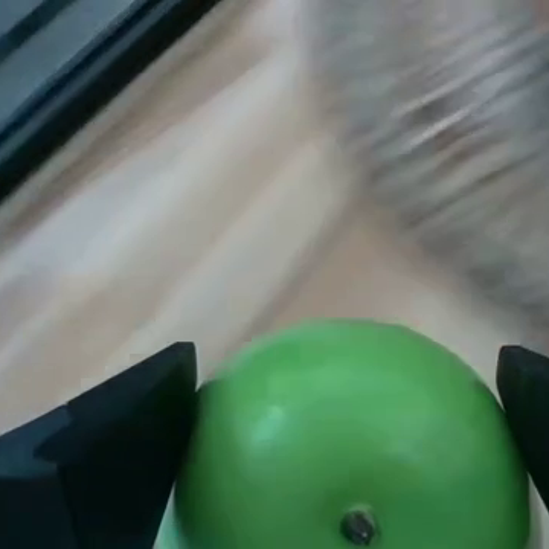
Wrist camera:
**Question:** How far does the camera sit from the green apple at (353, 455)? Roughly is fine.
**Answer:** Roughly 8 cm.

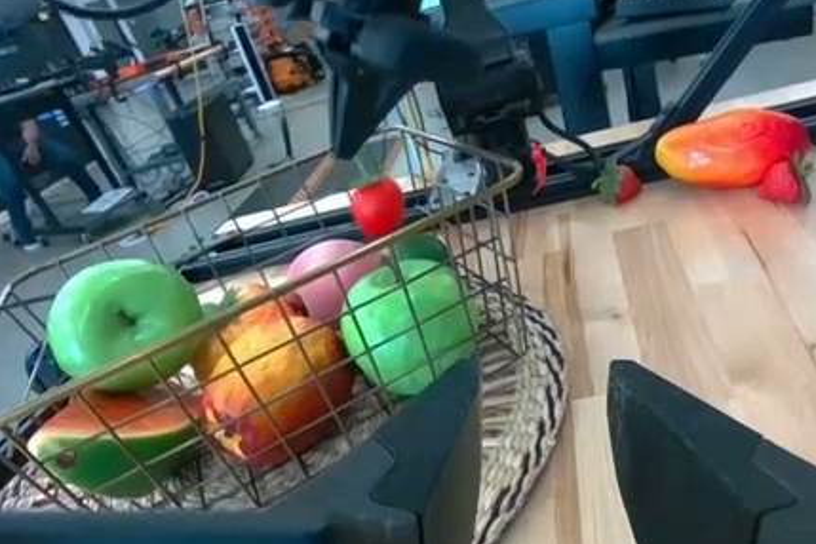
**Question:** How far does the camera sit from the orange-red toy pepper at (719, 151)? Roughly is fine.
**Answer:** Roughly 50 cm.

